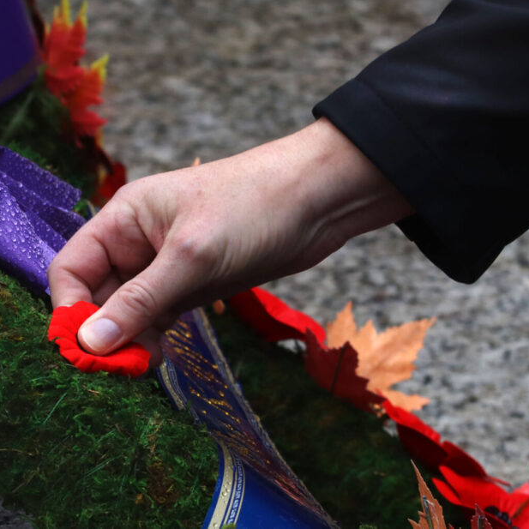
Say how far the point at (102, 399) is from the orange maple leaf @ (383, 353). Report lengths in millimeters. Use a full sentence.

The point at (102, 399) and the orange maple leaf @ (383, 353) sit about 254 mm from each other.

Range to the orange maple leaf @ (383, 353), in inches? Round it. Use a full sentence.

The range from the camera to the orange maple leaf @ (383, 353) is 29 in.

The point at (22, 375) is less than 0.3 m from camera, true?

no

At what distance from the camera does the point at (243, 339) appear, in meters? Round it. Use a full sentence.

From where the picture was taken, the point at (243, 339) is about 0.69 m away.

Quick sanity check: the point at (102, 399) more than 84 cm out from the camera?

no

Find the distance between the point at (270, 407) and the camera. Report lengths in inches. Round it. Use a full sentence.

The distance from the camera to the point at (270, 407) is 26 in.

